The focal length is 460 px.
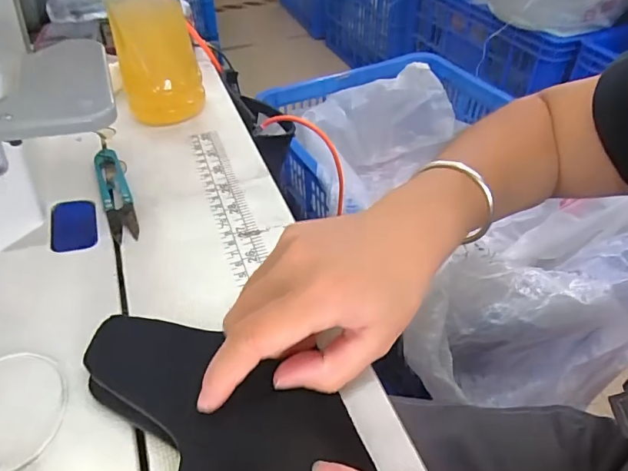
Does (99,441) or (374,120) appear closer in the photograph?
(99,441)

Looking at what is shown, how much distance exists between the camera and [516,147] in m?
0.334

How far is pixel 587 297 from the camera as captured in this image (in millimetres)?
453

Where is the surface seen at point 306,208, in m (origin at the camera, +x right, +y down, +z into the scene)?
(-0.013, -0.046, 0.792)

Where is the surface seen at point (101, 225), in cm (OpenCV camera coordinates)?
(-14.7, -0.7, 31.8)

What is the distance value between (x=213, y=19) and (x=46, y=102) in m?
2.410

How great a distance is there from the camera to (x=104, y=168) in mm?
366

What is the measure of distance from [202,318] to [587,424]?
0.362m

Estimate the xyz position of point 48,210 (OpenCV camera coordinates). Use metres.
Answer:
(-0.184, -0.017, 0.319)

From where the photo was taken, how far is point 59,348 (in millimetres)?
242

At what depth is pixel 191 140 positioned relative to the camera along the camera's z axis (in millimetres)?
397

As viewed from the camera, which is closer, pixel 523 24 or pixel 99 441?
pixel 99 441

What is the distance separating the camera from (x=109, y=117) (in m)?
0.255

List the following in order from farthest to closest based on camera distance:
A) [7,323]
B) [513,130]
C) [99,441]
[513,130], [7,323], [99,441]

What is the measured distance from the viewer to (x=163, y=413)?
0.215 meters

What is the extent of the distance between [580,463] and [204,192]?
358mm

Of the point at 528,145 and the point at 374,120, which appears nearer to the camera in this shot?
the point at 528,145

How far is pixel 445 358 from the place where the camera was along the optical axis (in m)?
0.438

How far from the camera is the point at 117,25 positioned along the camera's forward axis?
0.368 m

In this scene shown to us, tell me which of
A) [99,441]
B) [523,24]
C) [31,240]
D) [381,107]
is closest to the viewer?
[99,441]

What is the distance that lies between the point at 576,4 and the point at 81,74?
122.0 centimetres

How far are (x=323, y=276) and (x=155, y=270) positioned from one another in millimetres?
140

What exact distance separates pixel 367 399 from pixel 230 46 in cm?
273.5
